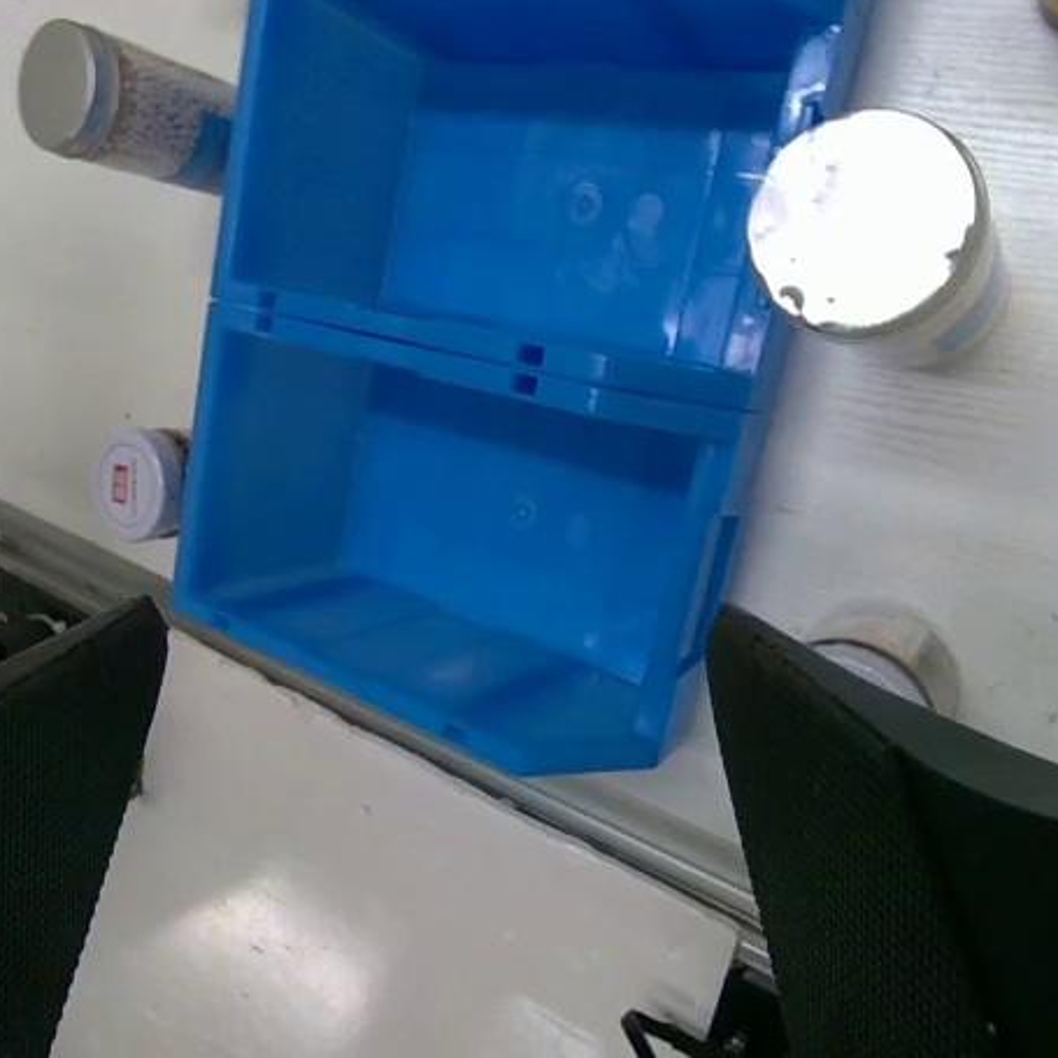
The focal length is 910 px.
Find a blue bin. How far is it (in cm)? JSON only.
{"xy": [489, 547], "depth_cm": 47.7}
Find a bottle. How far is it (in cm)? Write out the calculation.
Position in the image: (108, 103)
Endpoints: (111, 168), (141, 49)
Size in pixels = √((141 − 111)² + (168 − 49)²) = 123 px
Actual size ≈ 5.6 cm
Depth = focal length × actual size ÷ size in pixels = 910 × 5.6 ÷ 123 = 41.4 cm
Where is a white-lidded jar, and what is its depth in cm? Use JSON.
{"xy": [873, 238], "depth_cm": 23.6}
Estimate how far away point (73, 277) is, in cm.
65.1
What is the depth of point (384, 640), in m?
0.433
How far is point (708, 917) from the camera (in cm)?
42.7
